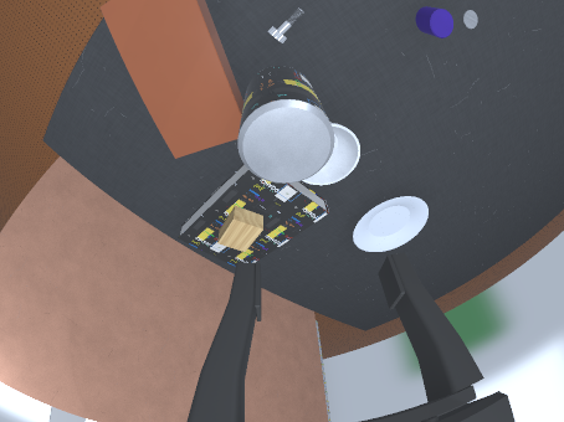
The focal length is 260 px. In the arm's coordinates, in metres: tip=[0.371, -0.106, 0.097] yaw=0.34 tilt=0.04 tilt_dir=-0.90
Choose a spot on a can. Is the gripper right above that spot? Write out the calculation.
Can: pixel (283, 127)
Going straight down, the gripper lands at: (298, 144)
Offset right in the image ≈ -0.011 m
Offset up in the image ≈ 0.014 m
Image right, in the arm's axes = (cos(yaw), sin(yaw)) = (cos(0.34), sin(0.34)) = (0.943, 0.333)
Image up, in the arm's axes = (-sin(yaw), cos(yaw)) = (-0.333, 0.943)
Move = offset right · image right + offset up · image up = -0.011 · (0.943, 0.333) + 0.014 · (-0.333, 0.943) = (-0.015, 0.010) m
New position = tip + move = (0.371, -0.106) + (-0.015, 0.010) = (0.356, -0.096) m
Length of the move = √((-0.015)² + 0.010²) = 0.018 m
Lined up (within 0.02 m)? 0.018 < 0.02, so yes
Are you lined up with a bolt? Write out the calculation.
Bolt: pixel (285, 26)
Going straight down, the gripper lands at: (298, 144)
Offset right in the image ≈ -0.004 m
Offset up in the image ≈ 0.077 m
Image right, in the arm's axes = (cos(yaw), sin(yaw)) = (cos(0.34), sin(0.34)) = (0.943, 0.333)
Image up, in the arm's axes = (-sin(yaw), cos(yaw)) = (-0.333, 0.943)
Move = offset right · image right + offset up · image up = -0.004 · (0.943, 0.333) + 0.077 · (-0.333, 0.943) = (-0.029, 0.071) m
New position = tip + move = (0.371, -0.106) + (-0.029, 0.071) = (0.342, -0.035) m
Length of the move = √((-0.029)² + 0.071²) = 0.077 m
Lined up (within 0.02 m)? 0.077 ≥ 0.02, so no
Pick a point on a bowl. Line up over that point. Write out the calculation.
Bowl: pixel (339, 158)
Going straight down, the gripper lands at: (298, 144)
Offset right in the image ≈ 0.069 m
Offset up in the image ≈ -0.080 m
Image right, in the arm's axes = (cos(yaw), sin(yaw)) = (cos(0.34), sin(0.34)) = (0.943, 0.333)
Image up, in the arm's axes = (-sin(yaw), cos(yaw)) = (-0.333, 0.943)
Move = offset right · image right + offset up · image up = 0.069 · (0.943, 0.333) + (-0.080) · (-0.333, 0.943) = (0.092, -0.052) m
New position = tip + move = (0.371, -0.106) + (0.092, -0.052) = (0.463, -0.158) m
Length of the move = √(0.092² + (-0.052)²) = 0.106 m
Lined up already (within 0.02 m)? 0.106 ≥ 0.02, so no
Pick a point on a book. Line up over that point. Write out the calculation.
Book: pixel (260, 199)
Going straight down, the gripper lands at: (298, 144)
Offset right in the image ≈ -0.032 m
Offset up in the image ≈ -0.131 m
Image right, in the arm's axes = (cos(yaw), sin(yaw)) = (cos(0.34), sin(0.34)) = (0.943, 0.333)
Image up, in the arm's axes = (-sin(yaw), cos(yaw)) = (-0.333, 0.943)
Move = offset right · image right + offset up · image up = -0.032 · (0.943, 0.333) + (-0.131) · (-0.333, 0.943) = (0.013, -0.134) m
New position = tip + move = (0.371, -0.106) + (0.013, -0.134) = (0.384, -0.240) m
Length of the move = √(0.013² + (-0.134)²) = 0.135 m
Lined up already (within 0.02 m)? 0.135 ≥ 0.02, so no
